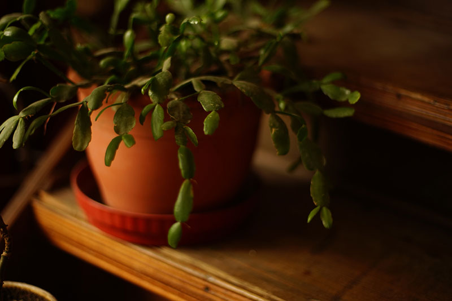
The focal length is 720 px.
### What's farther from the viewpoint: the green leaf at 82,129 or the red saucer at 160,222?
Of the two, the green leaf at 82,129 and the red saucer at 160,222, the farther is the red saucer.

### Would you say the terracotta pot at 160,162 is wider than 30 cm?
No.

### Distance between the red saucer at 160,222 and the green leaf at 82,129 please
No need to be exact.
From the red saucer at 160,222 to the green leaf at 82,129 it is 12 cm.

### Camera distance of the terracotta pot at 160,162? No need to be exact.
The terracotta pot at 160,162 has a depth from the camera of 55 cm.

